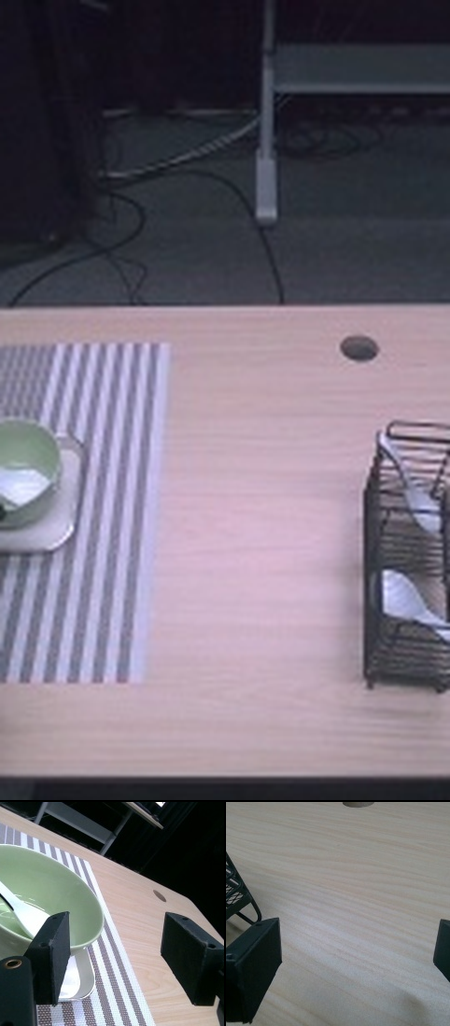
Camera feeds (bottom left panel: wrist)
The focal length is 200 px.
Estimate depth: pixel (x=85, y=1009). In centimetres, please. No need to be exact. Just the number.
19
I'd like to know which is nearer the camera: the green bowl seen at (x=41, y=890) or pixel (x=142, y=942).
green bowl seen at (x=41, y=890)
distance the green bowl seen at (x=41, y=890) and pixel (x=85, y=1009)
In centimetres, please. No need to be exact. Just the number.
13
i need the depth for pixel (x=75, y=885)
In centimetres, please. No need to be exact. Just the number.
22
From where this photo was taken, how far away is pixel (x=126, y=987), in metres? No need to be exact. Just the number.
0.25
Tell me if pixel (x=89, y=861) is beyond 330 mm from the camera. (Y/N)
Y
